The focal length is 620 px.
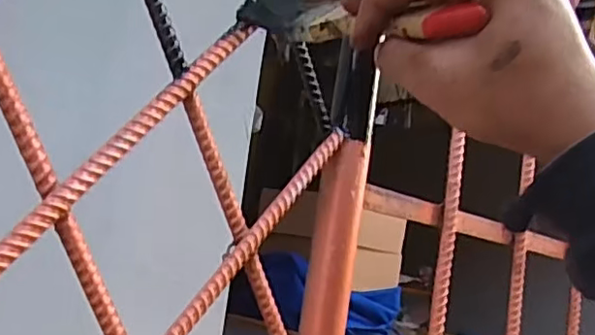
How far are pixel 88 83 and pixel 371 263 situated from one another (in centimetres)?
94.1

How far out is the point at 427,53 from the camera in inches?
10.21

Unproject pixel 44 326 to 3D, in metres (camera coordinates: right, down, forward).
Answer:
(-0.161, 0.101, 0.395)

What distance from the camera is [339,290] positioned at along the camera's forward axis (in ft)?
1.38

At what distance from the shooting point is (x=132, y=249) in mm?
440

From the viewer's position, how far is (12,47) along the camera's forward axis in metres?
0.41

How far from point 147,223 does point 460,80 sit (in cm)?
27.1

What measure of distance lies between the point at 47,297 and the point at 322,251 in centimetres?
18.1

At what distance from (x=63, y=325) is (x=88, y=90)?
0.524 ft

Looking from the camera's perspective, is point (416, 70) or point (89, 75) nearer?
point (416, 70)

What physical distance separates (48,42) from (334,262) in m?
0.25

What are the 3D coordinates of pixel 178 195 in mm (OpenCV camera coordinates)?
(-86, 21, 451)

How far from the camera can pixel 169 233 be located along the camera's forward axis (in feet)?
1.48

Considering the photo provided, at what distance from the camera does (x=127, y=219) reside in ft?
1.43

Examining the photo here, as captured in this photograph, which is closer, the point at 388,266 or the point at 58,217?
the point at 58,217

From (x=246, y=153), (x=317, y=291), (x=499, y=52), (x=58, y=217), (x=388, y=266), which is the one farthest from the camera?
(x=388, y=266)

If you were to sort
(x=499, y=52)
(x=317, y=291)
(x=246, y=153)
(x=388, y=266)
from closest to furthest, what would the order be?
1. (x=499, y=52)
2. (x=317, y=291)
3. (x=246, y=153)
4. (x=388, y=266)

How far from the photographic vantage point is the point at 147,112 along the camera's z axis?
340 mm

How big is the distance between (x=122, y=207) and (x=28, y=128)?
0.447 ft

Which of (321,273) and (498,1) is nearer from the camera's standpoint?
(498,1)

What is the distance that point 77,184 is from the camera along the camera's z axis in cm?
31.2

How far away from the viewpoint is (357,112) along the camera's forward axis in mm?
443

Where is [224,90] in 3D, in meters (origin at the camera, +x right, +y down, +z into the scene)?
(-0.062, -0.065, 0.531)
